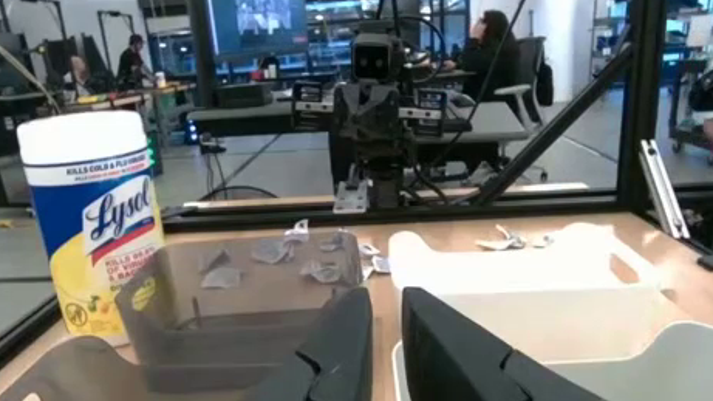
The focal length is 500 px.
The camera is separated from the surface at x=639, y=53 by 0.676 m.
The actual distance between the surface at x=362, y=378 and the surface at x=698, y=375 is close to 0.306 m.
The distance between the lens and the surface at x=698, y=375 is 0.291 m.
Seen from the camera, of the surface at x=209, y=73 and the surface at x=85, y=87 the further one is the surface at x=85, y=87.
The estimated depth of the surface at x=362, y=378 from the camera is 0.069 m.
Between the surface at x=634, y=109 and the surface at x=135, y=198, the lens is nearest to the surface at x=135, y=198.
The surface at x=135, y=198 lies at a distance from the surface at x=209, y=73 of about 0.704 m.
